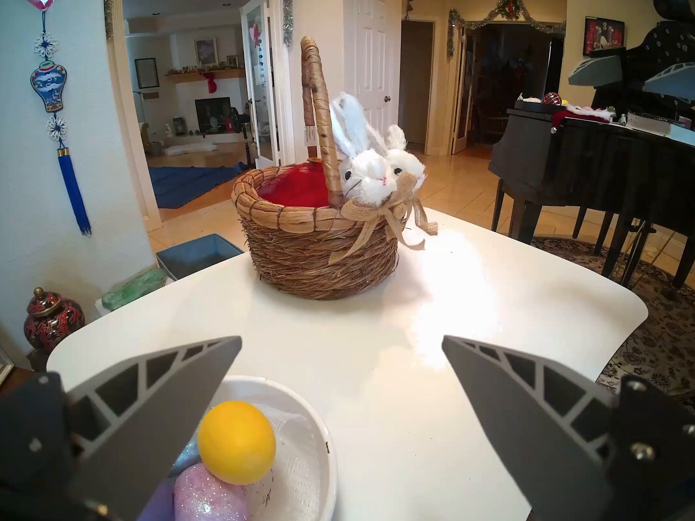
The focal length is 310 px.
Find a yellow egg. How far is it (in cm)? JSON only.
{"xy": [236, 438], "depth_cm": 15.0}
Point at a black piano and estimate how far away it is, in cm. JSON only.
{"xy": [593, 157], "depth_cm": 96.0}
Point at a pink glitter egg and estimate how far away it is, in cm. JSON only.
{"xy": [210, 507], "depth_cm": 13.9}
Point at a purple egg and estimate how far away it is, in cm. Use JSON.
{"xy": [155, 518], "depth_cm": 12.2}
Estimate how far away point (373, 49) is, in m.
3.093
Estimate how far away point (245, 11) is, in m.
3.100
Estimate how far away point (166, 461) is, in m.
0.070
